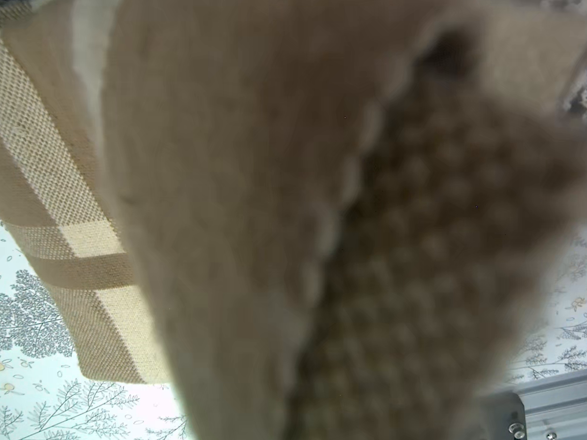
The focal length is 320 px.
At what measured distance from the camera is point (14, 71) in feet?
0.520

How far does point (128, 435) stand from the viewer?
0.352 metres

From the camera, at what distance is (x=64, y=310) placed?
0.774 ft

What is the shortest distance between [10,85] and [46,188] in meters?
0.050

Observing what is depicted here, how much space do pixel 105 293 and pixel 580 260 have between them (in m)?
0.334

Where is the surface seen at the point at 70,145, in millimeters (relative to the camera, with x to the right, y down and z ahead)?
(-112, -36, 175)

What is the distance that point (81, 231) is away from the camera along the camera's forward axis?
0.655ft

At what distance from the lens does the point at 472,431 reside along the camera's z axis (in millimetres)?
163

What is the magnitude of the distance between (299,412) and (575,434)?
16.07 inches

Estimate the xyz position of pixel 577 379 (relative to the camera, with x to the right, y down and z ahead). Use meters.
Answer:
(0.261, 0.137, 0.269)

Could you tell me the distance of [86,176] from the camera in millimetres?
183

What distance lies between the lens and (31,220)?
201 millimetres

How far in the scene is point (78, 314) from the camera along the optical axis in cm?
23.4

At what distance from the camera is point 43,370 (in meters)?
0.323

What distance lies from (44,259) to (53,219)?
1.26 inches

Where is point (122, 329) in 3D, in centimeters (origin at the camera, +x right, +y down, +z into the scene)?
(-11.0, 6.6, 22.8)

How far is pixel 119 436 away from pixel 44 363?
0.335 feet

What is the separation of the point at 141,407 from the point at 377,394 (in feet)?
1.153
